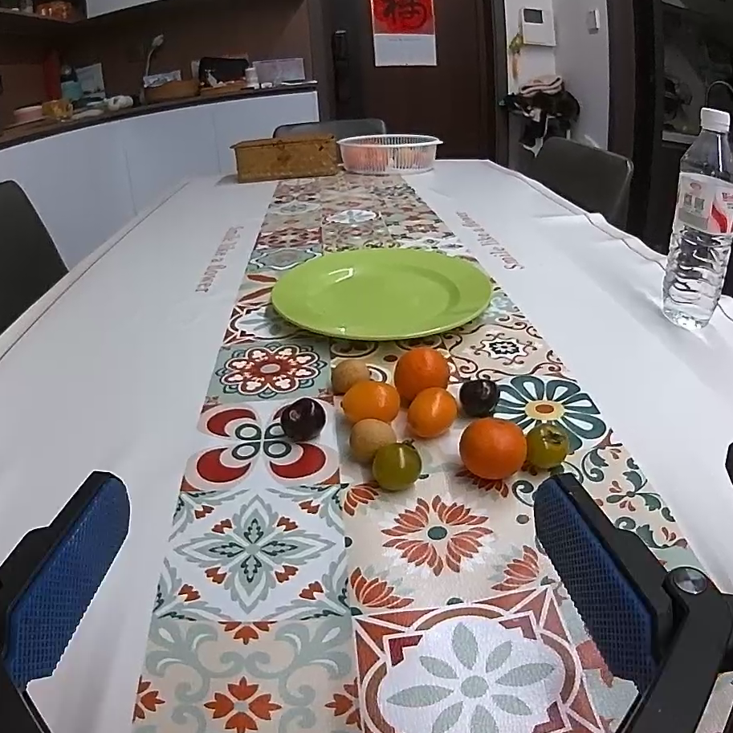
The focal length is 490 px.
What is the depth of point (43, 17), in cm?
147.8
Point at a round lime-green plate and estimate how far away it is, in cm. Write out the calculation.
Pixel: (382, 293)
Opposite edges: (270, 293), (492, 293)
Size in pixels = 492 − 270 = 222 px
True size ≈ 21.7 cm
Depth = focal length × true size ÷ size in pixels = 490 × 21.7 ÷ 222 = 47.9 cm
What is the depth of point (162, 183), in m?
2.073
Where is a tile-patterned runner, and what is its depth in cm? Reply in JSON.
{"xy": [258, 546], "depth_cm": 24.6}
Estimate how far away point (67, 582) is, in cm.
7.5
